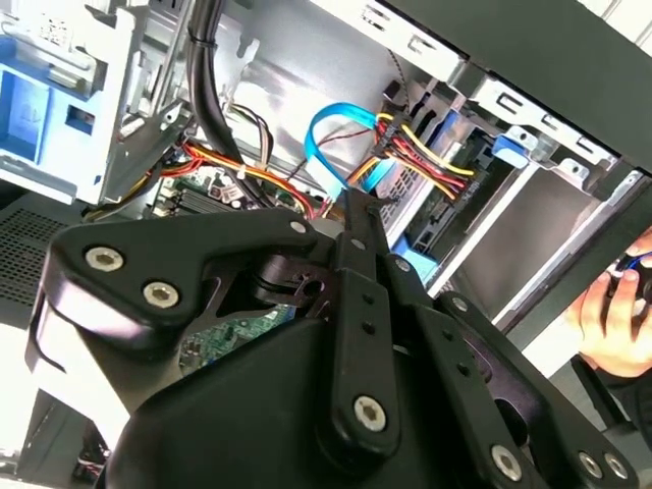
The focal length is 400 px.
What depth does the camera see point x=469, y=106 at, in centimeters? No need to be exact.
22cm.
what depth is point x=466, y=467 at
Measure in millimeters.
Around 65mm.
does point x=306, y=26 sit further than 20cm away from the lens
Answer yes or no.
Yes.
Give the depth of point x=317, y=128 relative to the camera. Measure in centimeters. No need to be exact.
35cm, roughly.
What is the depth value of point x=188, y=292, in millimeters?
The camera is 73mm from point x=188, y=292.
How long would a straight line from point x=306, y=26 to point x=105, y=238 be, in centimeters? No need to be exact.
roughly 28cm
